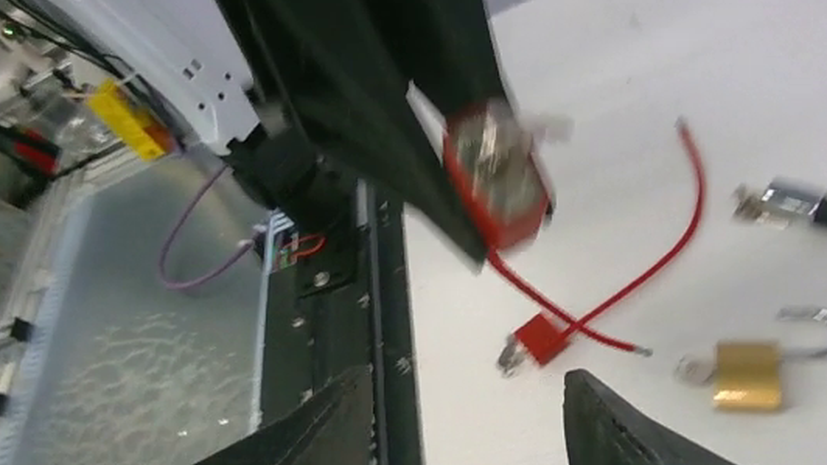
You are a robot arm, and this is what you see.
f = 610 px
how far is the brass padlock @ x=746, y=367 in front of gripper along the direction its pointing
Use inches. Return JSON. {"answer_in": 5.8}
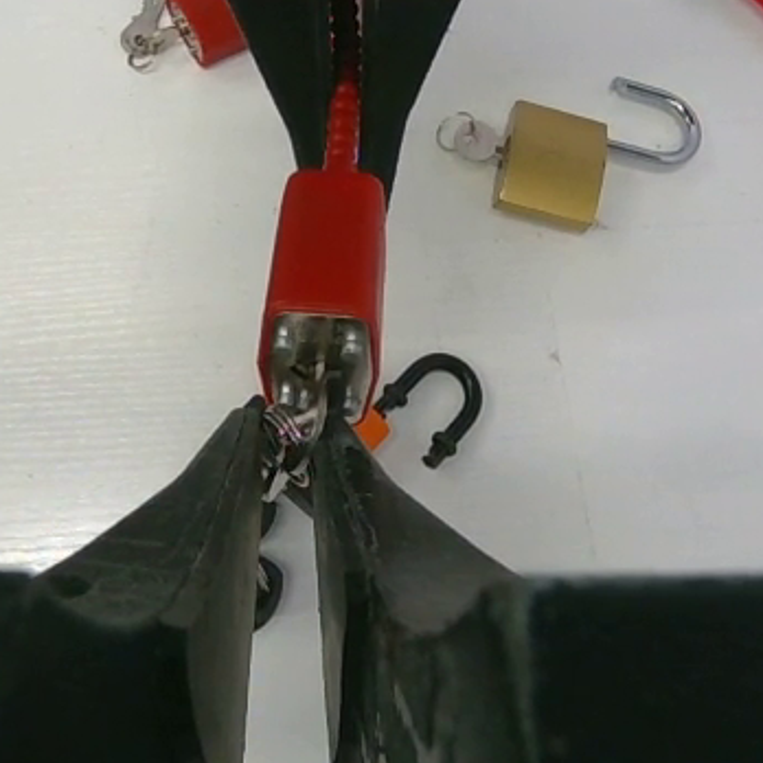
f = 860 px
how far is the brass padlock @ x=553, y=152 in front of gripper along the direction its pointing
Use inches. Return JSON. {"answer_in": 7.7}
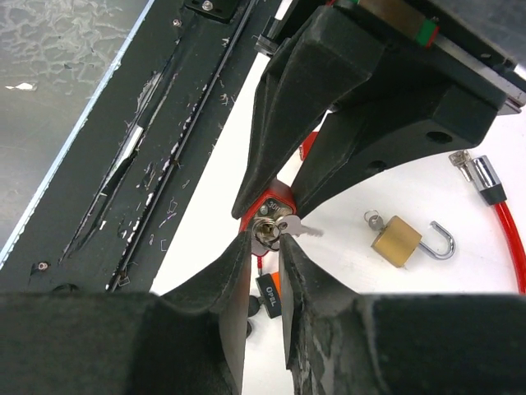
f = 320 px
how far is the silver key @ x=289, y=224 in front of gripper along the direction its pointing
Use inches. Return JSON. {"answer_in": 0.4}
